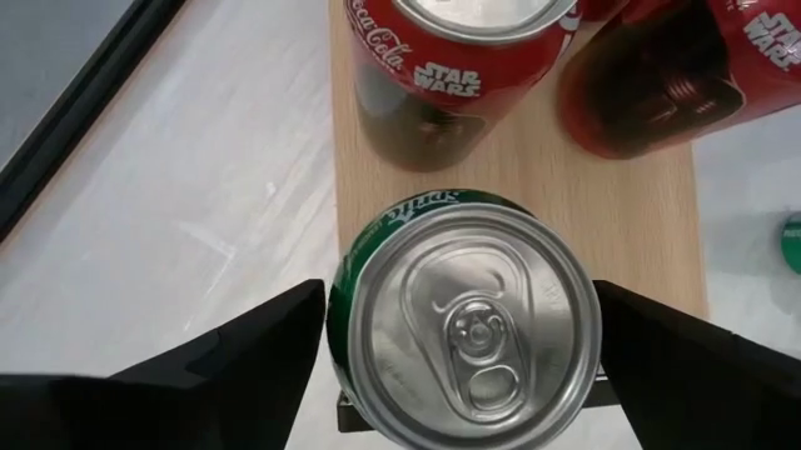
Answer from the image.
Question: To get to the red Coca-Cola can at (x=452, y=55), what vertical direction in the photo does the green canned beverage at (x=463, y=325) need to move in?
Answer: up

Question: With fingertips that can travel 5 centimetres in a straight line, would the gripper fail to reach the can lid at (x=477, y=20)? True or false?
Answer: true

